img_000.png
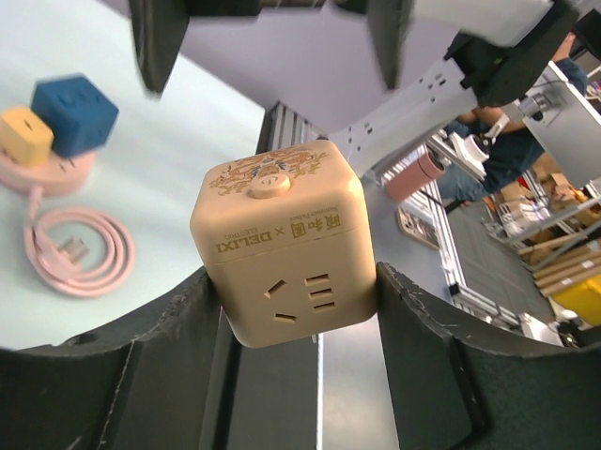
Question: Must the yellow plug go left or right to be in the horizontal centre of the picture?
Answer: Right.

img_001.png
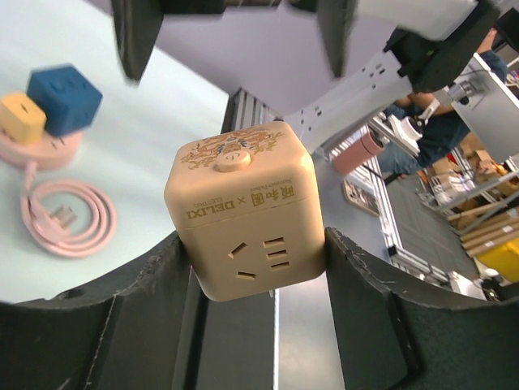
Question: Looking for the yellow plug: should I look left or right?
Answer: Left.

